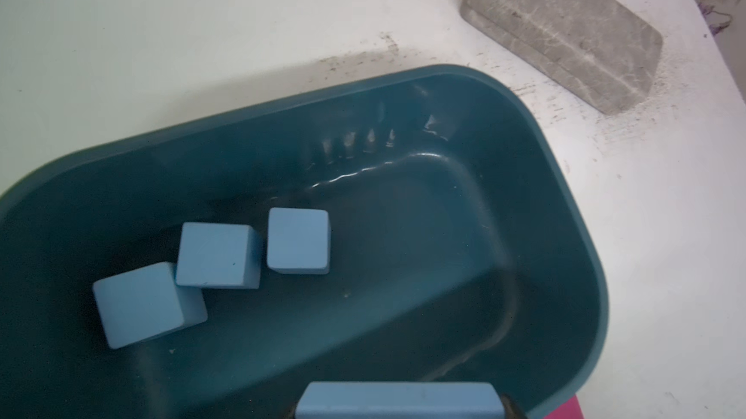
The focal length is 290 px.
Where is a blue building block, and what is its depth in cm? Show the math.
Position in the image: (145, 307)
Endpoints: (139, 268), (159, 335)
Apparent size = sqrt((159 - 139)^2 + (335 - 268)^2) = 70 px
Physical size: about 3.1 cm
Depth = focal length * physical size / apparent size = 290 * 3.1 / 70 = 12.8 cm
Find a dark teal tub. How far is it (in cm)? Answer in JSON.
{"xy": [462, 290], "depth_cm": 19.7}
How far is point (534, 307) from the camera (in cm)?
18.4
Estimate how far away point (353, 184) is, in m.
0.193
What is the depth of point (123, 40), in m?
0.182
